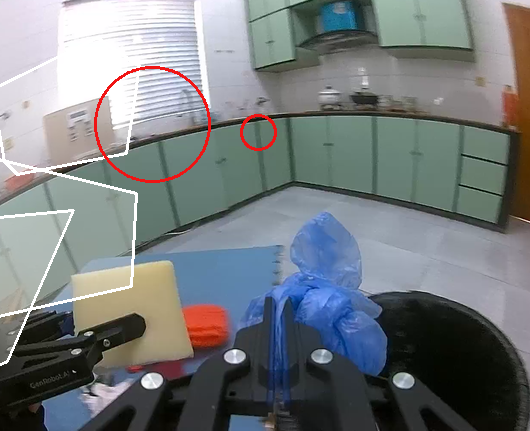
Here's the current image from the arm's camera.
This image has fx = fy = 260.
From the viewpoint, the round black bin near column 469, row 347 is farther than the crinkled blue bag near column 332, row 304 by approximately 154 mm.
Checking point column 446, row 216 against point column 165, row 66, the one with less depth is point column 446, row 216.
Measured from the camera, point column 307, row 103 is 2806 mm away.
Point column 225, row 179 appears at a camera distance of 2136 mm.
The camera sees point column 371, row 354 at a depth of 99 mm.
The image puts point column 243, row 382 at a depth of 67 mm.
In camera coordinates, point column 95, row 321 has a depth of 155 mm.
